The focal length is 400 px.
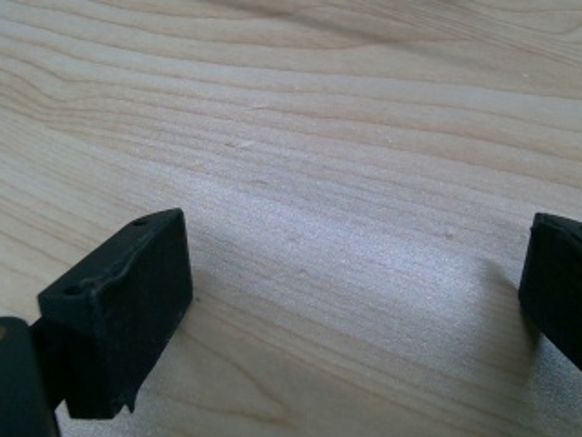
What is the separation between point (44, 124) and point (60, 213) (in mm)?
35

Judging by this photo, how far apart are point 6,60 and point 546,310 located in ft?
0.596

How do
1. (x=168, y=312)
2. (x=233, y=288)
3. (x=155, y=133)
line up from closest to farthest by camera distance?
(x=168, y=312) → (x=233, y=288) → (x=155, y=133)

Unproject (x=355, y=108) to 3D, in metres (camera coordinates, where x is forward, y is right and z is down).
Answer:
(0.126, 0.021, -0.035)

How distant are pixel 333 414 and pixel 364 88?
0.097 metres

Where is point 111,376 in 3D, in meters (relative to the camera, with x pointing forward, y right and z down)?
(0.063, -0.027, 0.024)

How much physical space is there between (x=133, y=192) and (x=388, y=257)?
74mm

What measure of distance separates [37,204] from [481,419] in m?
0.129

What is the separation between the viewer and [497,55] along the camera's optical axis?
13.3cm

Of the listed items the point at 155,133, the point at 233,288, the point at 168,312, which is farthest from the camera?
the point at 155,133

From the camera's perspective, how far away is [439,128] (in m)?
0.120

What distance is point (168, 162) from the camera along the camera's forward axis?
0.398ft

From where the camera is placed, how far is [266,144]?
0.399ft

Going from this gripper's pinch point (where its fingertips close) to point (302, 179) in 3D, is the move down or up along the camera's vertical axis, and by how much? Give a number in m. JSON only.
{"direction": "up", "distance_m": 0.018}

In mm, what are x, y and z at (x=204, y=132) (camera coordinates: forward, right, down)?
(126, -27, -27)

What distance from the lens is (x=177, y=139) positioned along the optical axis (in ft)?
0.410

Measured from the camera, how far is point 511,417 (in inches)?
3.31

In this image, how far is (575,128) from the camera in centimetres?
11.7

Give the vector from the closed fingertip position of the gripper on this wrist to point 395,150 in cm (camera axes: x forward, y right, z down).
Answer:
(0.7, 1.4, -2.7)

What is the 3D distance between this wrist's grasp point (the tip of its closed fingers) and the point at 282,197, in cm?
2.4

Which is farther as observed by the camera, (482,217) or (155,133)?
(155,133)

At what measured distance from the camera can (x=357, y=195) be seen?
112 millimetres

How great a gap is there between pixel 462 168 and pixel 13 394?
11.1 cm

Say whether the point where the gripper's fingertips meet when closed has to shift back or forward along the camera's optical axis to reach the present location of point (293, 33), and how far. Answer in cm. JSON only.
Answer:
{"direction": "forward", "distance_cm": 3.2}

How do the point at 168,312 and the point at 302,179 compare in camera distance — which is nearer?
the point at 168,312

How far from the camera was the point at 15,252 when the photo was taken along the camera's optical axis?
0.112m
